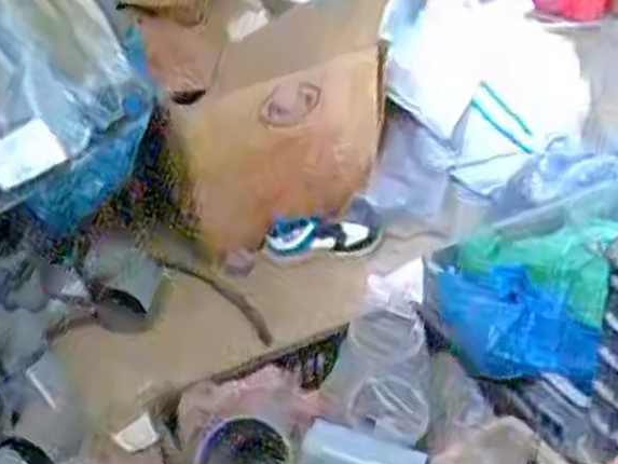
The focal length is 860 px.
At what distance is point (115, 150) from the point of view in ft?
4.766

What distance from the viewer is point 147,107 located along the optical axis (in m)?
1.496

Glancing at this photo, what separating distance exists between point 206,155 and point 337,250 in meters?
0.307

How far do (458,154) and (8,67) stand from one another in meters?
0.866

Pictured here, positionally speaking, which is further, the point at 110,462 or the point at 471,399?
the point at 110,462

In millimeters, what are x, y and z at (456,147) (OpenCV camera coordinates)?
(290, -166, 1682)

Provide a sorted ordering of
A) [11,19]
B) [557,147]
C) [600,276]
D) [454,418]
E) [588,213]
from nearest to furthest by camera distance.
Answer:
1. [454,418]
2. [600,276]
3. [11,19]
4. [588,213]
5. [557,147]

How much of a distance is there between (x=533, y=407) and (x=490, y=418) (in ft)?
0.279

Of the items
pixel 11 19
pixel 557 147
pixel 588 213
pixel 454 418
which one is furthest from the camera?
pixel 557 147

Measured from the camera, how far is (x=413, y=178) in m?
1.677

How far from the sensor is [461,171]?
1713mm

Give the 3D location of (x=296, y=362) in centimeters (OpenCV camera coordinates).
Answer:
(-1.8, 17.7, 117.2)

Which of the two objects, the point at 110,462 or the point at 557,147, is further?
the point at 557,147

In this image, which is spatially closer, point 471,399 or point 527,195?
point 471,399

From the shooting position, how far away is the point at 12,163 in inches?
53.02

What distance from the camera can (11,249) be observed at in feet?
4.922

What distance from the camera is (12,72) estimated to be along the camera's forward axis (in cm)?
132.7

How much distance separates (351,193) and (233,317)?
0.353m

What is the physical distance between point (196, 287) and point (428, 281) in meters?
0.470

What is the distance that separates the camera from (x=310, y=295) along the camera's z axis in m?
1.695

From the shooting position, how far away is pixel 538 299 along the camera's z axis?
3.846 ft

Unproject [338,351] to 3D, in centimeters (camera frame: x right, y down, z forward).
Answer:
(3.9, 16.1, 116.8)

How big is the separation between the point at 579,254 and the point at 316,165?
58.7 centimetres
